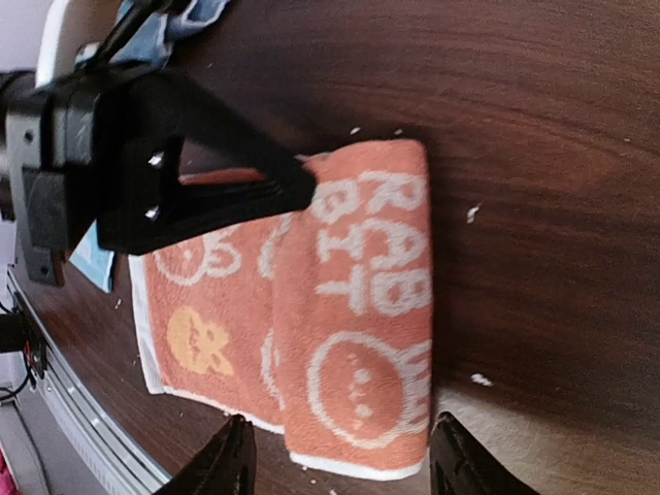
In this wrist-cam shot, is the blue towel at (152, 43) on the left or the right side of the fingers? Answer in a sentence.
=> Relative to my fingers, the blue towel at (152, 43) is on my left.
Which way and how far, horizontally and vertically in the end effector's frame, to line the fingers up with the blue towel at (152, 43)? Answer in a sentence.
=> The alignment correction needed for the blue towel at (152, 43) in the end effector's frame is 143 mm to the left and 144 mm up.
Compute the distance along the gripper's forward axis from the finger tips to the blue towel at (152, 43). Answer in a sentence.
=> Only counting the approach direction, the blue towel at (152, 43) is forward of the fingertip plane by 194 mm.
